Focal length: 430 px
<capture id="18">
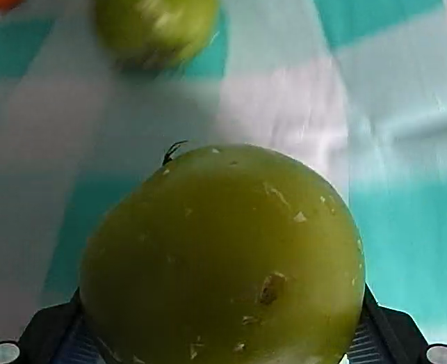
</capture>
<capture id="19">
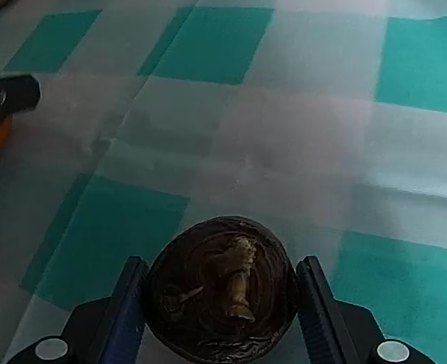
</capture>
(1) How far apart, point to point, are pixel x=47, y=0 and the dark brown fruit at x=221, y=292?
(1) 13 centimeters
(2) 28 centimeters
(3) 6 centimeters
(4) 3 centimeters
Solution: 2
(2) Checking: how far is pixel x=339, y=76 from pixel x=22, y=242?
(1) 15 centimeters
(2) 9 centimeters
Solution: 1
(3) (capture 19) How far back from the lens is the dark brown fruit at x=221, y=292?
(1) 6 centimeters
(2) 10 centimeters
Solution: 2
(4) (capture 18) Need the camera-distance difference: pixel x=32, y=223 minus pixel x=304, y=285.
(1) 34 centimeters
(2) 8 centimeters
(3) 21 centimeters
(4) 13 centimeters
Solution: 2
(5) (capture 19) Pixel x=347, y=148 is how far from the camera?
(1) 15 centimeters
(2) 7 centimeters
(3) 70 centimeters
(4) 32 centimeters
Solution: 1
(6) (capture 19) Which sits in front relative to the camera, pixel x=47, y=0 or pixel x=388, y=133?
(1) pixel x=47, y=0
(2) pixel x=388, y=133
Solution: 2
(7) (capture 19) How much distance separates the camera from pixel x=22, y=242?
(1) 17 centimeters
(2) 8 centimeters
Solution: 1
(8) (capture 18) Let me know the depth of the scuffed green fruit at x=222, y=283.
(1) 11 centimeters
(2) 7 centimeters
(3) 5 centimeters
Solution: 2
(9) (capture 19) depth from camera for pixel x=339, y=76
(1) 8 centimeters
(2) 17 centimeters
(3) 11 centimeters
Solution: 2
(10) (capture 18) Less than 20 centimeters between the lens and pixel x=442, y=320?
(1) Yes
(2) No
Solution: 1
